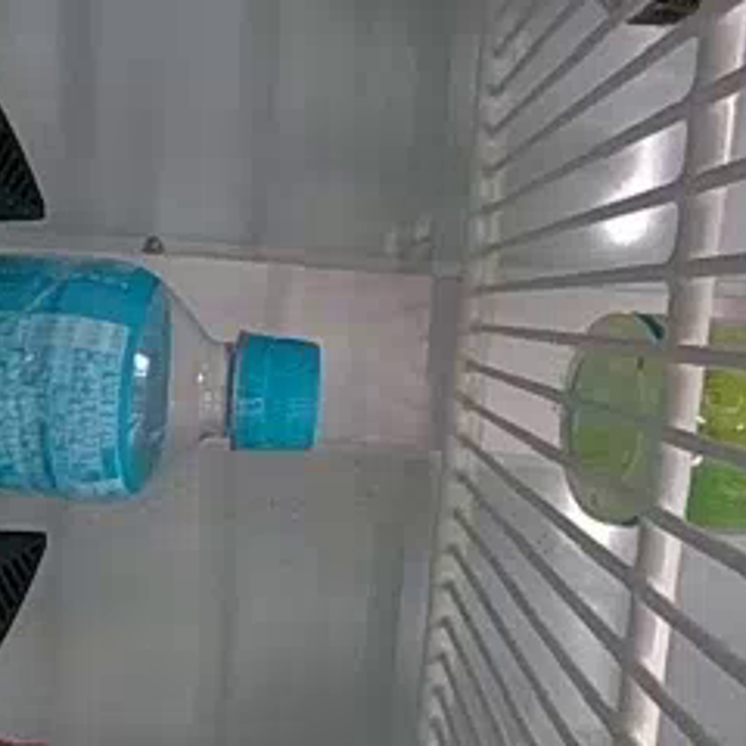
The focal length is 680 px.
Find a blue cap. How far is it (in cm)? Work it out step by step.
Pixel: (278, 365)
Edge pixels: (273, 448), (279, 339)
Size in the image = √((279 - 273)² + (448 - 339)²) = 109 px
Actual size ≈ 2.8 cm
Depth = focal length × actual size / size in the image = 680 × 2.8 / 109 = 17.5 cm
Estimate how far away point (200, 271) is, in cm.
32.8
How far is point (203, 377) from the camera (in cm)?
17.1
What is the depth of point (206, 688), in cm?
35.6
